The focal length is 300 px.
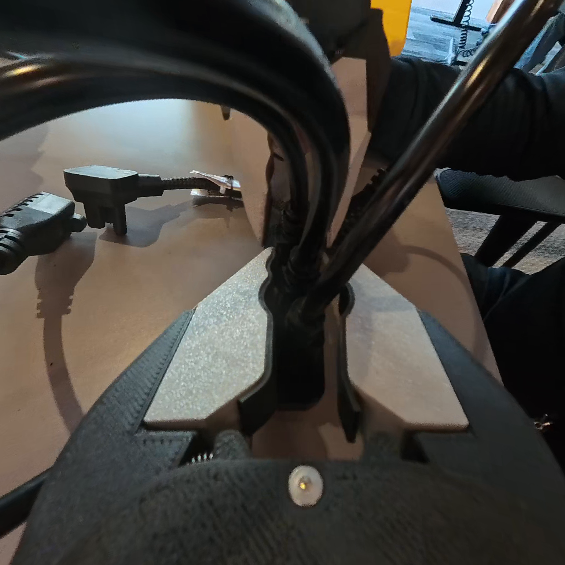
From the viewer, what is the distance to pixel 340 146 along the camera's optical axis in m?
0.070

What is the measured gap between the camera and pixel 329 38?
0.507 feet

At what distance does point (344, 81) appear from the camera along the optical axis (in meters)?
0.156

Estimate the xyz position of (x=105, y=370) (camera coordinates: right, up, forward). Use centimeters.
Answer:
(-9.6, -4.9, 17.4)

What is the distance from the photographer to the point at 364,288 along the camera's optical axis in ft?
0.333

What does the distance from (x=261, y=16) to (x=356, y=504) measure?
77 millimetres

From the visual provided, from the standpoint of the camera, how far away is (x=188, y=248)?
0.732 feet

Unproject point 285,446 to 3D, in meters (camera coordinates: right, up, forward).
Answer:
(0.003, -0.086, 0.158)

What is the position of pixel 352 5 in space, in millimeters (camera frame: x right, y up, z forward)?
(39, 150, 156)

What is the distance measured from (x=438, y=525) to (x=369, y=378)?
0.031 meters

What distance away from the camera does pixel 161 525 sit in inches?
1.87

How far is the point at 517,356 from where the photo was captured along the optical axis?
295 millimetres

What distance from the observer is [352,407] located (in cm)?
7.1

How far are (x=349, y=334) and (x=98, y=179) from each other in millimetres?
186

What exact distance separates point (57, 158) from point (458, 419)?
1.071ft

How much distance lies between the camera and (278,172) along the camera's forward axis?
6.76 inches

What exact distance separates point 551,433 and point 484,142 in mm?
285

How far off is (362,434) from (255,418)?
27 millimetres
